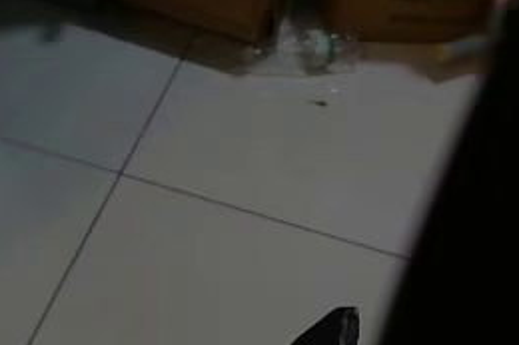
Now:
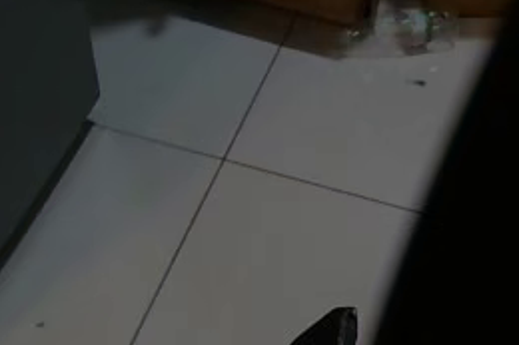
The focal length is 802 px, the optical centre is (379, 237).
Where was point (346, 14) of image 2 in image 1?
[249, 32]
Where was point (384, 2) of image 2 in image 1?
[287, 22]
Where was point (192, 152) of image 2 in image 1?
[87, 165]
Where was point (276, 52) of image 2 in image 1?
[177, 66]
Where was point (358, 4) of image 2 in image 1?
[261, 23]
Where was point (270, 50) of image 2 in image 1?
[170, 64]
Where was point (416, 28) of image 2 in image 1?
[318, 49]
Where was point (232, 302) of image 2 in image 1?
[127, 320]
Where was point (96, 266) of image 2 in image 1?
out of view
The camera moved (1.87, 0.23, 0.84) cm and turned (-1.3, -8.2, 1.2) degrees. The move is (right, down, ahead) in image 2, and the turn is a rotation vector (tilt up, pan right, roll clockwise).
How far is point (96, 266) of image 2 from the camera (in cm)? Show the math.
In image 1: out of view, so can't triangulate
Depth by eye ~ 91.7 cm
